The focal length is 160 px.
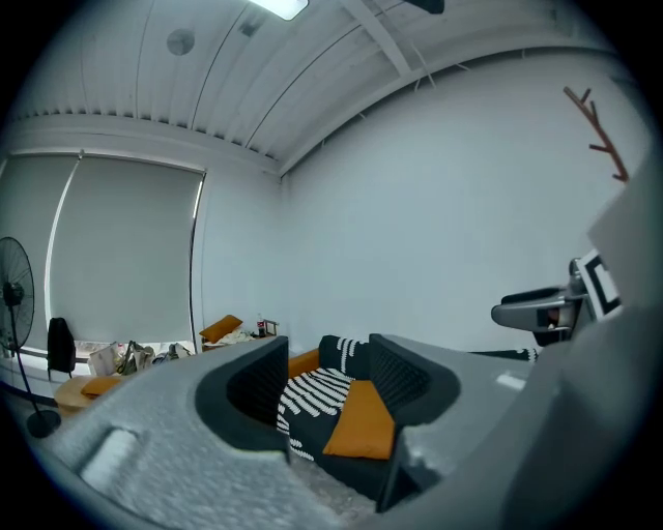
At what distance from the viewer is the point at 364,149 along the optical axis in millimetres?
1247

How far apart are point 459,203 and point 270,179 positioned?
215.3 centimetres

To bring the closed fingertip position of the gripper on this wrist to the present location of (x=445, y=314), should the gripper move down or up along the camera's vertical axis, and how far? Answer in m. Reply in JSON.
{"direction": "down", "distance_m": 0.261}

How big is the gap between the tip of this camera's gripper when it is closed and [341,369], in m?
1.334

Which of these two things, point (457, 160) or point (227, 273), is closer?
point (457, 160)

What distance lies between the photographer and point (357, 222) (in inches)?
49.81

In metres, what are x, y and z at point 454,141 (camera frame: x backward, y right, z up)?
(-0.740, 0.853, 0.833)

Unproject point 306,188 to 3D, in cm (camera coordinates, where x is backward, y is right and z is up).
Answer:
(-177.5, -29.1, 88.5)

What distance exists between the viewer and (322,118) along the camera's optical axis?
4.375 feet

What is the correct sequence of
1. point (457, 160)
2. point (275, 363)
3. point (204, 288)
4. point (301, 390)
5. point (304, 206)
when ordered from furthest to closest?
point (304, 206)
point (204, 288)
point (301, 390)
point (457, 160)
point (275, 363)

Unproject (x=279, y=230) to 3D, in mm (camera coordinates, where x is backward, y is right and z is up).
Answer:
(-1959, -665, 413)

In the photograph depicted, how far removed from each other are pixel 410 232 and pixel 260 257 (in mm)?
1554

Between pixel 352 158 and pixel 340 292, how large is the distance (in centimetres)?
126.3

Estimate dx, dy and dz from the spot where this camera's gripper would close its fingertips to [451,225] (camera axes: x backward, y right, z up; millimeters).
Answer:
(-688, 727, 278)

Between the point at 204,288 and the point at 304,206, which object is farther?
the point at 304,206

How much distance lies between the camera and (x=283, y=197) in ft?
6.638

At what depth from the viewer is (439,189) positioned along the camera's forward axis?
842mm

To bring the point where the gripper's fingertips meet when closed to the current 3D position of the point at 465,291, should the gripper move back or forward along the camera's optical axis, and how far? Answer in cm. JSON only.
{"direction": "forward", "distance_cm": 61.3}

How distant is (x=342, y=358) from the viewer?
3.828ft

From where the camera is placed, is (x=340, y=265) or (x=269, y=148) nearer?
(x=340, y=265)

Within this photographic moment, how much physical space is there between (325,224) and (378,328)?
1.052 metres

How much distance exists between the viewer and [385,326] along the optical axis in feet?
3.413

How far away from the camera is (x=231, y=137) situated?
1382 mm

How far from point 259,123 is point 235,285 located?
5.897 feet

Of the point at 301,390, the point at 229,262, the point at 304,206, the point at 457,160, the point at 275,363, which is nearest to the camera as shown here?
the point at 275,363

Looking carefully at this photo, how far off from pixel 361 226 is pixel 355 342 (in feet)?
3.108

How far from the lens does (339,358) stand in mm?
1183
